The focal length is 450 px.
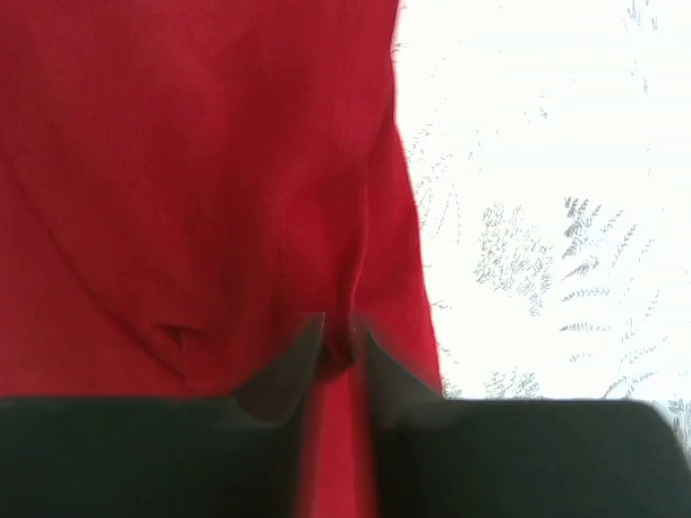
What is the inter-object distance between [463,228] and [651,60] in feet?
0.564

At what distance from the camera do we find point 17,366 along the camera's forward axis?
0.152 m

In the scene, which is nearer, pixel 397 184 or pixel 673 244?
pixel 397 184

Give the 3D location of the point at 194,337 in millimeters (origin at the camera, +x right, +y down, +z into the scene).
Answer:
(-59, 30, 171)

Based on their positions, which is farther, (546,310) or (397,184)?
(546,310)

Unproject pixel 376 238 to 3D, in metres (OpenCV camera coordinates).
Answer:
(0.014, -0.009, 0.202)

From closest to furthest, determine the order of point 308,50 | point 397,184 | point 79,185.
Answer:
1. point 79,185
2. point 308,50
3. point 397,184

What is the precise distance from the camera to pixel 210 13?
6.53 inches

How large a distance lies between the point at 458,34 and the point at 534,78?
0.174 feet

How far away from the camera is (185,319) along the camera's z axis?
0.167m

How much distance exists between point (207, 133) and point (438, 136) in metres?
0.115

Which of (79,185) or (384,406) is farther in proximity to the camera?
(79,185)

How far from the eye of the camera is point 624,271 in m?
0.287

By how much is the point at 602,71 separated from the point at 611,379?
19.4cm

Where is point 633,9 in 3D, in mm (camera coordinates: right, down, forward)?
(172, -149, 267)

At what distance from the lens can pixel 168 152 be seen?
16.2cm

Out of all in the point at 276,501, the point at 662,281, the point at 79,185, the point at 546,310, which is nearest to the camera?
the point at 276,501

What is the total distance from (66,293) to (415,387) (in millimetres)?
135

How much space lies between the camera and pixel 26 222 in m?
0.151

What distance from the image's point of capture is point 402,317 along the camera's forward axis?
0.209m

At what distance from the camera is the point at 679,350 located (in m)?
0.318

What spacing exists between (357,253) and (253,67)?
0.083 m

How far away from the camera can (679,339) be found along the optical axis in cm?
31.7
